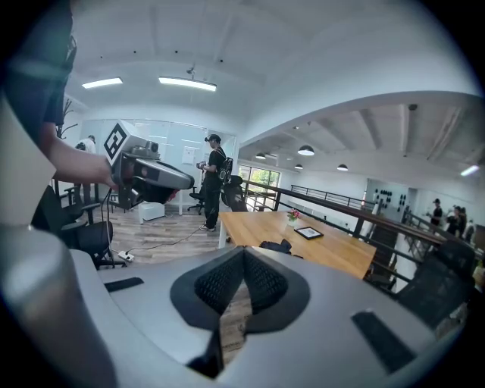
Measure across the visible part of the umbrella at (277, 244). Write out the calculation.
True size: about 14.2 cm
Edge pixels: (262, 241), (291, 247)
Apparent size = sqrt((291 - 262)^2 + (247 - 241)^2) = 30 px
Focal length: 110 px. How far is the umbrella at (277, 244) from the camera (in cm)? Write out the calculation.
Depth = focal length * true size / apparent size = 110 * 14.2 / 30 = 52.1 cm
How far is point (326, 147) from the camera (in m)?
4.755
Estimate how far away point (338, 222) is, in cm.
439.5
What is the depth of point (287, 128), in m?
1.960
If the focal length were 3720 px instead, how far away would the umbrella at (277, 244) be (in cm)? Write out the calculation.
Depth = focal length * true size / apparent size = 3720 * 14.2 / 30 = 1760.8 cm
